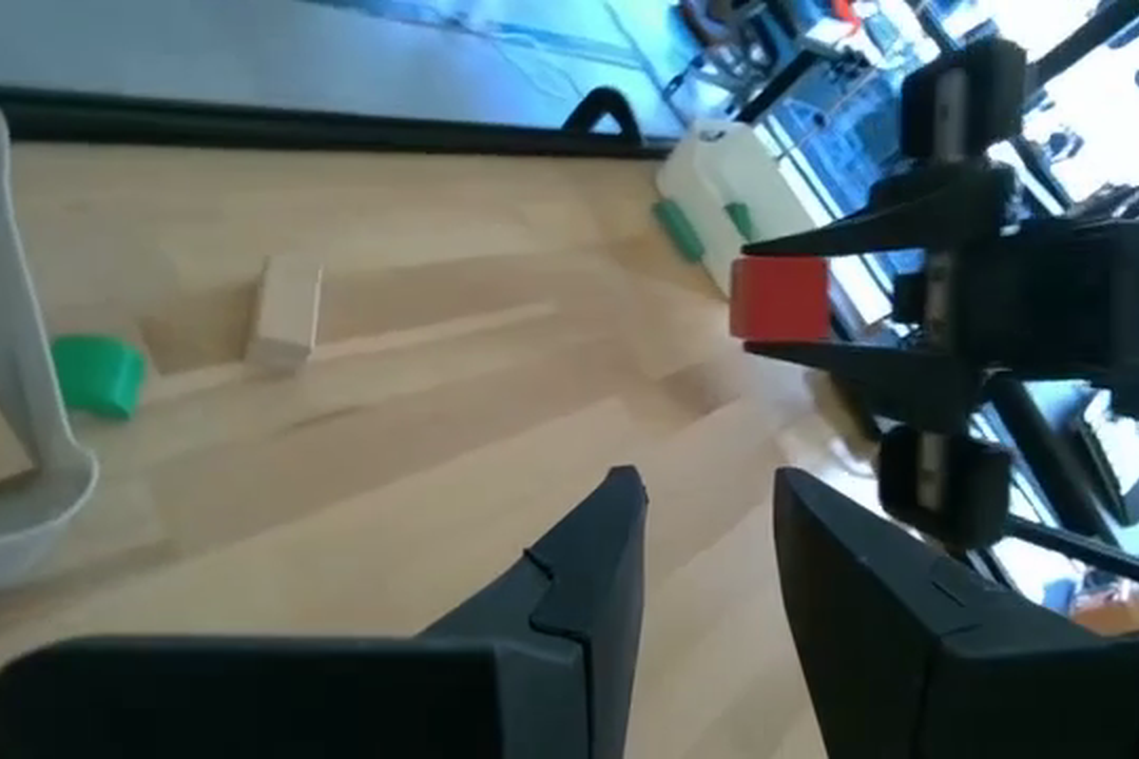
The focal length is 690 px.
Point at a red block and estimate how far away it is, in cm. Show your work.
Position in the image: (781, 285)
Endpoints: (732, 298), (827, 298)
Size in the image = 827 - 732 = 95 px
Real size ≈ 3.4 cm
Distance = focal length × real size / size in the image = 690 × 3.4 / 95 = 24.7 cm
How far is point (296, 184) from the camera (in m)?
0.45
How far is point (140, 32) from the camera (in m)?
1.43
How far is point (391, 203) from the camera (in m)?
0.50
